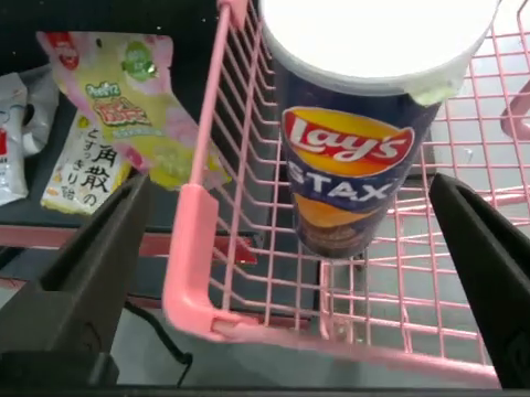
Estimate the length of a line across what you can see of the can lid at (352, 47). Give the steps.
Real size ≈ 5.8 cm
Endpoints: (269, 47), (477, 47)
Size in pixels = 477 - 269 = 208 px
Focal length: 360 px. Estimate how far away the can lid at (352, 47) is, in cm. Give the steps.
Distance from the camera = focal length * real size / size in pixels = 360 * 5.8 / 208 = 10.0 cm
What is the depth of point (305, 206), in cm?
20.7
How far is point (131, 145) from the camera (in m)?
0.414
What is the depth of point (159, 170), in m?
0.432
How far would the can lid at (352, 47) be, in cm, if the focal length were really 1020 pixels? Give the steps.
Distance from the camera = focal length * real size / size in pixels = 1020 * 5.8 / 208 = 28.4 cm
